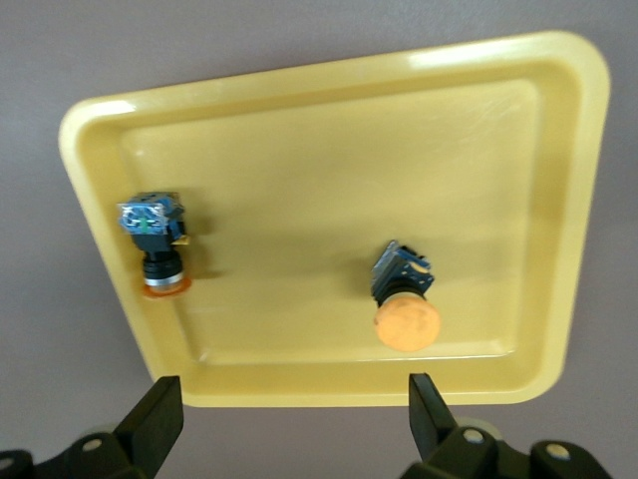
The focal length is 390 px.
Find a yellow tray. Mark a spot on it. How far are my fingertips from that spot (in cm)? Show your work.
Where the fingertips would meet: at (296, 381), depth ≈ 16.4 cm
Yellow tray: at (457, 152), depth ≈ 25.4 cm
Forward = object depth − fingertip depth = 25.4 − 16.4 = 9.0 cm
Right of the fingertips ≈ 10.0 cm
Down from the fingertips ≈ -11.8 cm
Distance = √(forward² + right² + down²) = √(9.0² + 10.0² + (-11.8)²) = 17.9 cm
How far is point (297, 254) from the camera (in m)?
0.30
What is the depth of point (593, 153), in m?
0.22
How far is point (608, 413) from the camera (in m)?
0.33
